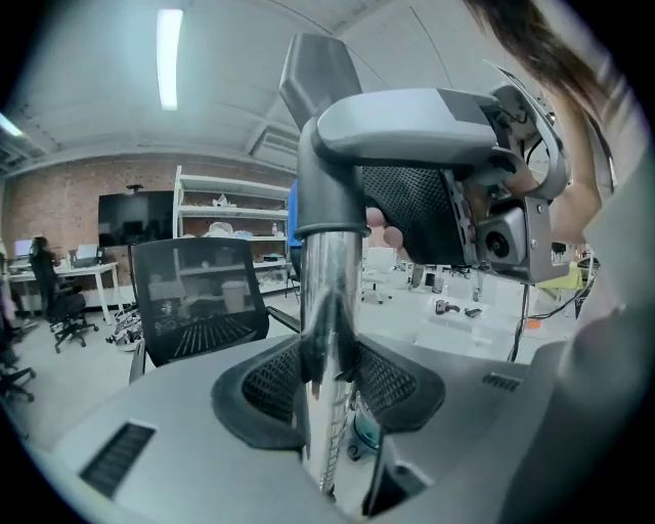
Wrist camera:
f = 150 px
Can you estimate how far the point at (373, 300) is from the point at (282, 279)? Use meters. Just the number.
=> 1.77
In this picture, how far from the camera is the point at (373, 300)? Use meters. Just the number.
=> 2.59
depth from camera for the point at (216, 167)
Use meters. Just the number.
=> 2.31
